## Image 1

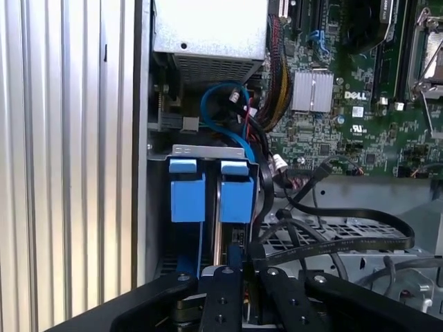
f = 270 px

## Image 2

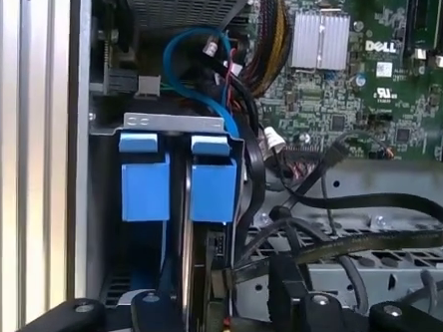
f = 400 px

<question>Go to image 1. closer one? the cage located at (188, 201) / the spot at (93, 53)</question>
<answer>The cage located at (188, 201) is closer to the camera.</answer>
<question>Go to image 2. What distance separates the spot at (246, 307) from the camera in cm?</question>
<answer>Its depth is about 25.4 cm.</answer>
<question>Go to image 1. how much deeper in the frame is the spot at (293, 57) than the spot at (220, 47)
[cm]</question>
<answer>14.6 cm more distance.</answer>
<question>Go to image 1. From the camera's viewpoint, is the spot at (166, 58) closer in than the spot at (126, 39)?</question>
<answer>Yes</answer>
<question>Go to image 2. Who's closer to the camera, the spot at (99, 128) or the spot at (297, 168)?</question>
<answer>The spot at (99, 128), I think.</answer>
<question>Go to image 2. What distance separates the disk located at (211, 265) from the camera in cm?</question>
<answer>It's 19.0 cm away.</answer>
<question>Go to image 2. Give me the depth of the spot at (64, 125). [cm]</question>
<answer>31.0 cm from the camera.</answer>
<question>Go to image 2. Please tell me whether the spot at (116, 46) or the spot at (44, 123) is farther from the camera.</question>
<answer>Farther: the spot at (44, 123)</answer>
